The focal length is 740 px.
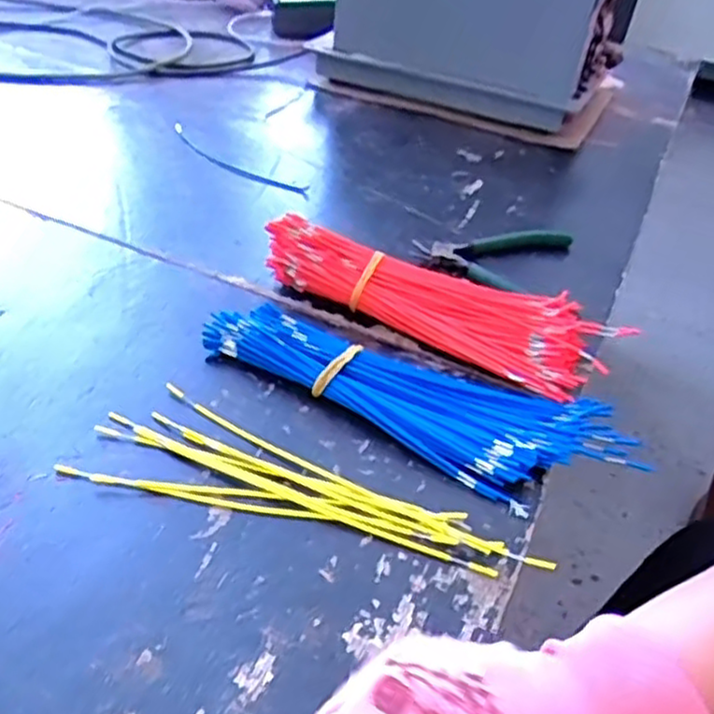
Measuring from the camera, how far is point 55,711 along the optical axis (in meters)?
0.318

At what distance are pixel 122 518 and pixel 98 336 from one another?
0.168 m

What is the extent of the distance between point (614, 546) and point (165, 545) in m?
0.893

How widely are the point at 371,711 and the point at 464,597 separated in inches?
6.22

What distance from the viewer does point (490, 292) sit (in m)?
0.553

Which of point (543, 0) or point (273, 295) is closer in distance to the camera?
point (273, 295)

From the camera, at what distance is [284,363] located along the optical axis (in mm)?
496

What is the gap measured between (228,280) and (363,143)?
320 millimetres

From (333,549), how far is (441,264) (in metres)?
0.310

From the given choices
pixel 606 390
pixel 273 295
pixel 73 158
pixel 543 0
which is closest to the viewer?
pixel 273 295

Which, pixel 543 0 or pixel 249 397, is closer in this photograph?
pixel 249 397

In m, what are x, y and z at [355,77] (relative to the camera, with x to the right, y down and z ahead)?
(-0.003, -0.346, 0.932)

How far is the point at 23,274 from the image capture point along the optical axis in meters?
0.571

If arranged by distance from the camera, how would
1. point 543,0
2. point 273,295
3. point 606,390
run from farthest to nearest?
point 606,390, point 543,0, point 273,295

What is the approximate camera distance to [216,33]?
1.059 m

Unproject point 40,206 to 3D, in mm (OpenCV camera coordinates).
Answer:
(-283, -135, 653)

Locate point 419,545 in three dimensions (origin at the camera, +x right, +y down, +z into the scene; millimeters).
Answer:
(34, 104, 405)

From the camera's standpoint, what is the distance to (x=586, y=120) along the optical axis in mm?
886

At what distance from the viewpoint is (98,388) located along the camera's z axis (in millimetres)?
484

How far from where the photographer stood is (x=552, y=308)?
0.544 m

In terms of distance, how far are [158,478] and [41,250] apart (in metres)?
0.270

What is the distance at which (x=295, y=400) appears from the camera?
1.619ft
